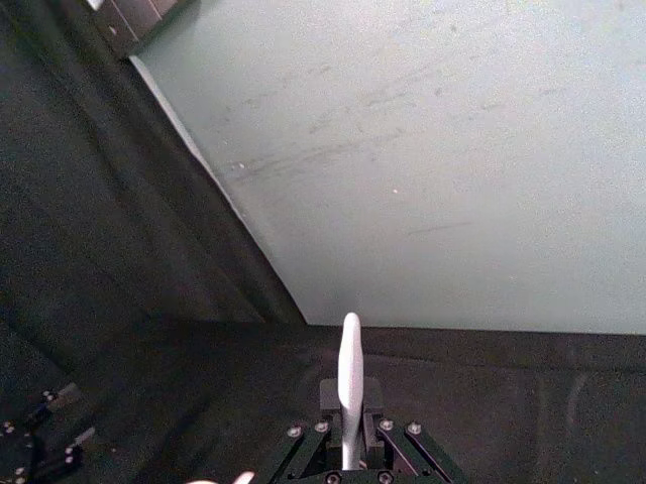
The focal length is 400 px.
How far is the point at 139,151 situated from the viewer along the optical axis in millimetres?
859

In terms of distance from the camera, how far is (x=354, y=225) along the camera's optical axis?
82.1 centimetres

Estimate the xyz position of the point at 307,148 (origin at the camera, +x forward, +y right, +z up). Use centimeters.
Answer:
(76.2, -2.9, 18.1)

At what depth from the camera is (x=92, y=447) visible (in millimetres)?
402

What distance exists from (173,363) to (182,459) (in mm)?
223

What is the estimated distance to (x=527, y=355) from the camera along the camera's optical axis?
1.163 feet

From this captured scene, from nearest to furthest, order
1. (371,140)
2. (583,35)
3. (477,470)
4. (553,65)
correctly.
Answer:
(477,470) → (583,35) → (553,65) → (371,140)

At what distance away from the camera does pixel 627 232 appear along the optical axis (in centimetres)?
57.5

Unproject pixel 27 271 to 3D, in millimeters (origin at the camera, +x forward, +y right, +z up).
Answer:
(778, -582, -57)

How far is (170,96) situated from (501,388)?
0.833 metres

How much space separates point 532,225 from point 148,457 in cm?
64.3

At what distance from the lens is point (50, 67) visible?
0.767 m

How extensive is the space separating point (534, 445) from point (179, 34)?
828 mm

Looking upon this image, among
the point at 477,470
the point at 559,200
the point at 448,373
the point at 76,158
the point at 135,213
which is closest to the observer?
the point at 477,470

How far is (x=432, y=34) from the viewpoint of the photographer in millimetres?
544

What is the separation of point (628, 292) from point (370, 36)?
57.1cm

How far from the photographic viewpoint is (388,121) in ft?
2.133

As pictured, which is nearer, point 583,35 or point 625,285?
point 583,35

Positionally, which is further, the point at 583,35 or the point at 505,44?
the point at 505,44

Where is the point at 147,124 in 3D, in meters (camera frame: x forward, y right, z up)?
(0.848, -0.374, 0.255)

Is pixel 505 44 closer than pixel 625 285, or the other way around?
pixel 505 44

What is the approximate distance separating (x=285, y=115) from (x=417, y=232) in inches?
13.06

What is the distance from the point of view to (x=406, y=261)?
0.813 meters
